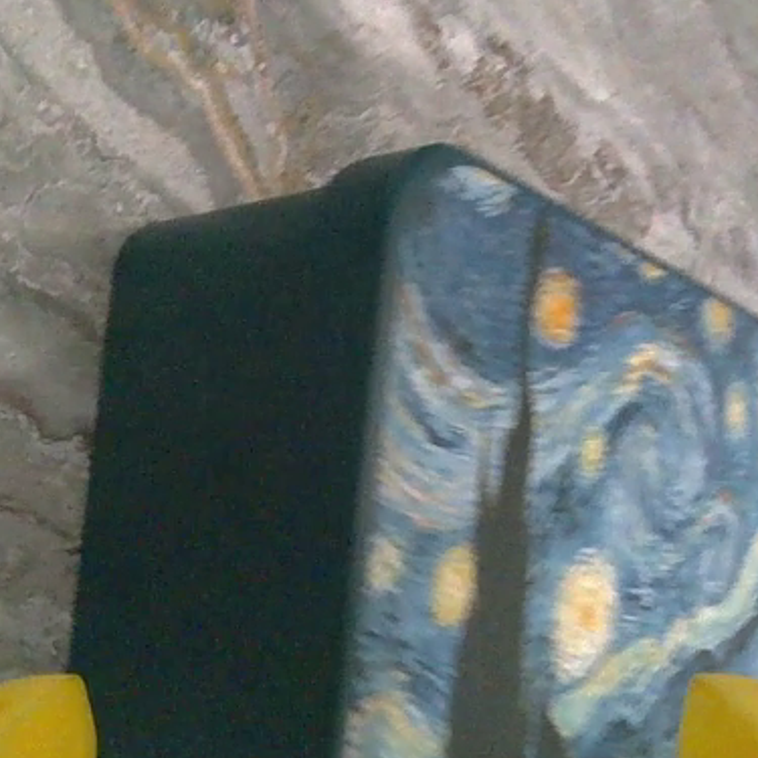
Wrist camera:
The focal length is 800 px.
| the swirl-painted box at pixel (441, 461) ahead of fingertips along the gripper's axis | 27 mm. |
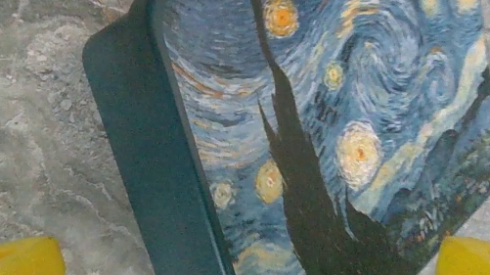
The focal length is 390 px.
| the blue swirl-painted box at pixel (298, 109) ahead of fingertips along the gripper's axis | 35 mm. |
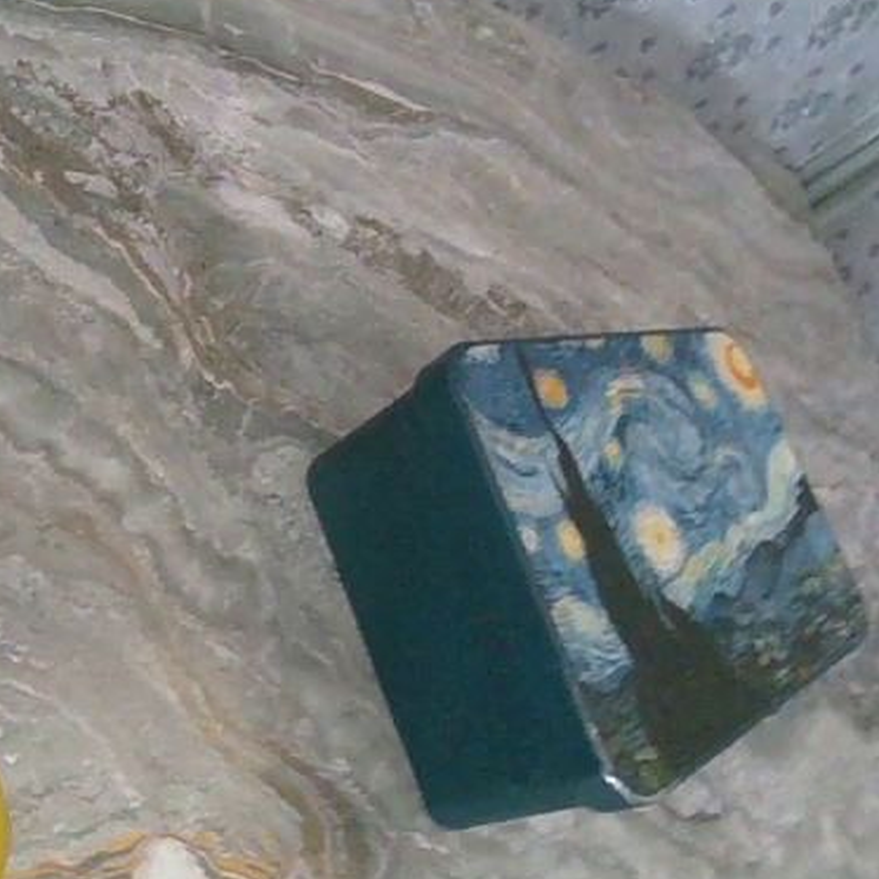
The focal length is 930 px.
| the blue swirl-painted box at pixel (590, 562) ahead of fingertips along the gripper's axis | 145 mm. |
